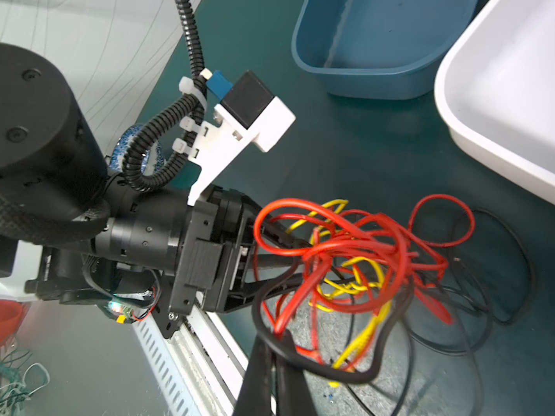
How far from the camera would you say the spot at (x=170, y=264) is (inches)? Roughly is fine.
Roughly 7 inches.
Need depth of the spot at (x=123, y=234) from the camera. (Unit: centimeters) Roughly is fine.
Roughly 16 centimeters.
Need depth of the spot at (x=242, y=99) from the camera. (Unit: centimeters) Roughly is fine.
Roughly 17 centimeters.
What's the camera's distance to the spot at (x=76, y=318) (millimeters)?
Roughly 509 millimeters.
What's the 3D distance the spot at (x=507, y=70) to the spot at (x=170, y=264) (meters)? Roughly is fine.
Roughly 0.31 meters.
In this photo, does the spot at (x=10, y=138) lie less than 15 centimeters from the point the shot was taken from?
Yes.
